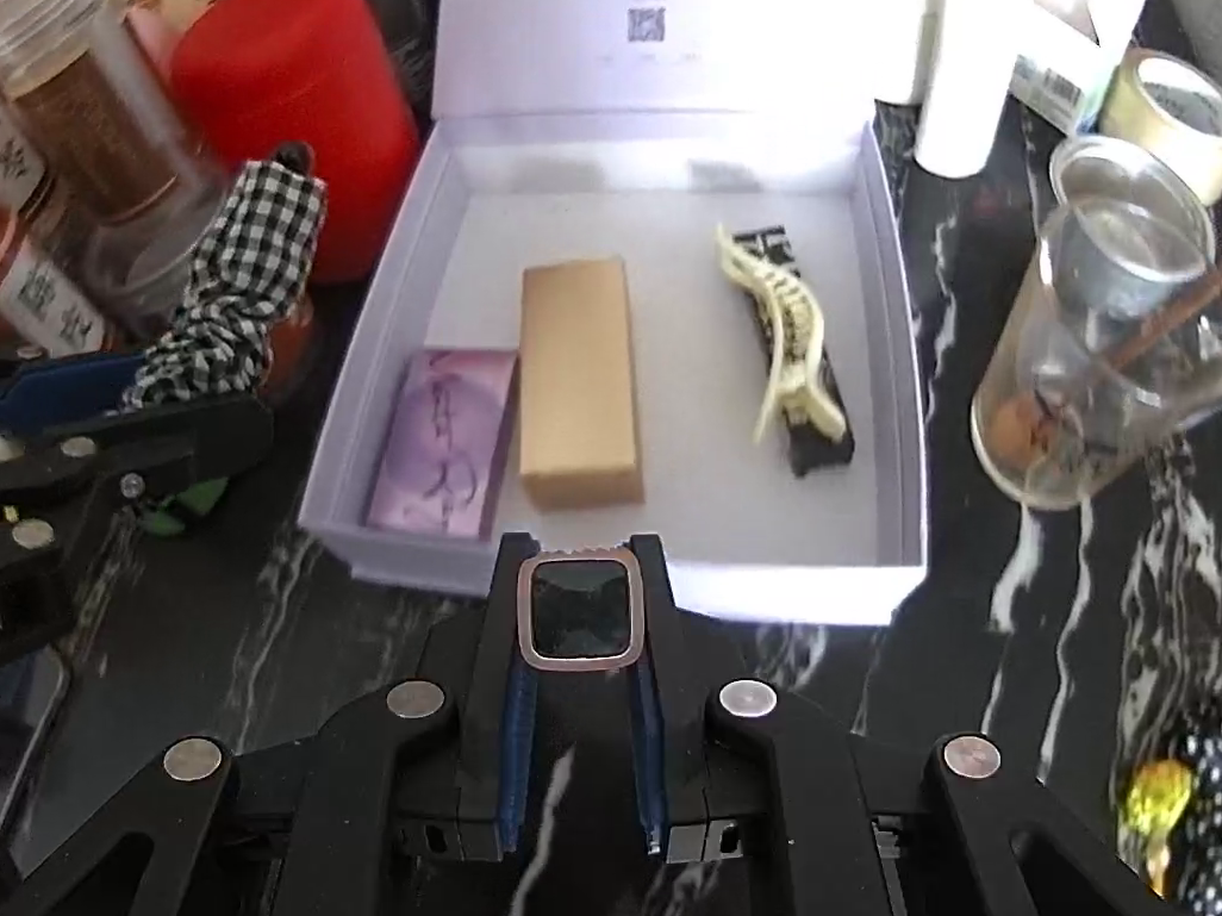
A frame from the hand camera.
Question: If this photo were printed and then turned round through a half circle, which side would the open lavender box at pixel column 895, row 385 be on, left or right?
Answer: left

Question: In image coordinates where y increases downward, which object has the bigger y value: the pink tube or the red canister?
Answer: the pink tube

Question: Which way do you tap the tan block at pixel column 575, row 385, left or right in this view, to open the gap between it and the red canister?
Answer: right

Question: In a top-to-bottom list of what's in the photo, would the purple card at pixel column 441, row 437 be placed ahead of the red canister?
Answer: no

Question: Which sits closer to the frame's right border: the tan block at pixel column 575, row 385 or the red canister?
Answer: the tan block

